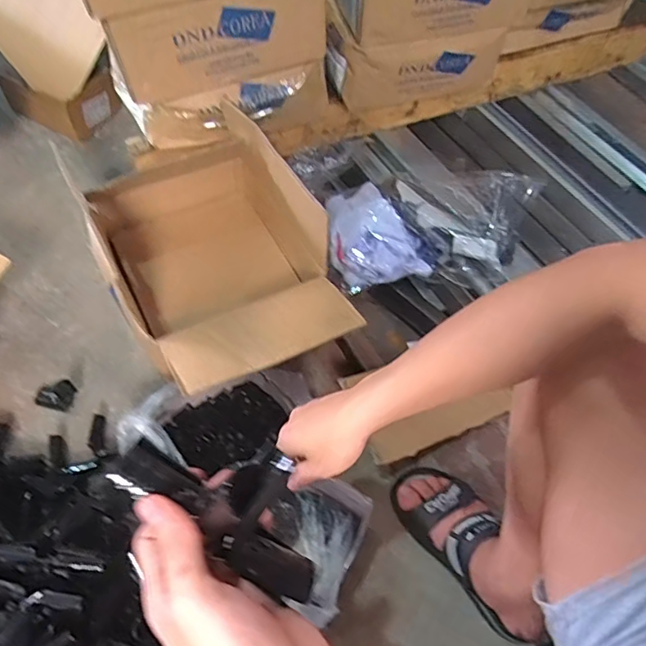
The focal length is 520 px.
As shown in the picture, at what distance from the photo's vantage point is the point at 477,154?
109.5 centimetres

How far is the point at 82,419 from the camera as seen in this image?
801 millimetres

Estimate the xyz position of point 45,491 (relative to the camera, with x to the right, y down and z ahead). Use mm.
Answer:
(-363, 221, 686)

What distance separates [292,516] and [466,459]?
285 millimetres

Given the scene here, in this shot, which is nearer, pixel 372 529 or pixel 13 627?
pixel 13 627

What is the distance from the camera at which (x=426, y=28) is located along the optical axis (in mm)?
844

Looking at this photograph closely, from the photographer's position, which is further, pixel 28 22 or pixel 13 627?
pixel 28 22

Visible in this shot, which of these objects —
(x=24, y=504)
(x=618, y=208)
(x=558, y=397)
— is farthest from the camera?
(x=618, y=208)

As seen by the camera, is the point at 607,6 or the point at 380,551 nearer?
the point at 380,551

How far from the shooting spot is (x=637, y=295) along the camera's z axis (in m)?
0.347

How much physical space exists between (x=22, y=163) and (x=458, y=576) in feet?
3.587

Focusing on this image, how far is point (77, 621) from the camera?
0.556 meters

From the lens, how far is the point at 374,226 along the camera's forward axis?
85.8cm

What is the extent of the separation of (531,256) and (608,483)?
1.836ft

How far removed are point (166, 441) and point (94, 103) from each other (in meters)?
0.765

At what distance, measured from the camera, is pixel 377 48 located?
2.800 ft

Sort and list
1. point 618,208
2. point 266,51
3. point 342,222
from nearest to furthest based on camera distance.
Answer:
1. point 266,51
2. point 342,222
3. point 618,208

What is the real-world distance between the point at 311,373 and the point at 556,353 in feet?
1.669

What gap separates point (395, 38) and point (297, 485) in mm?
710

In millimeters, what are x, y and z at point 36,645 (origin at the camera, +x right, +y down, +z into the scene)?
(-295, 332, 539)

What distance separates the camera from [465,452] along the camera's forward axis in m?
0.818

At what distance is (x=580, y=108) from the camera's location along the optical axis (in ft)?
3.735

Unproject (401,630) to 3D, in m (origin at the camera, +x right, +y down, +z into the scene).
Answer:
(0.103, 0.401, 0.682)
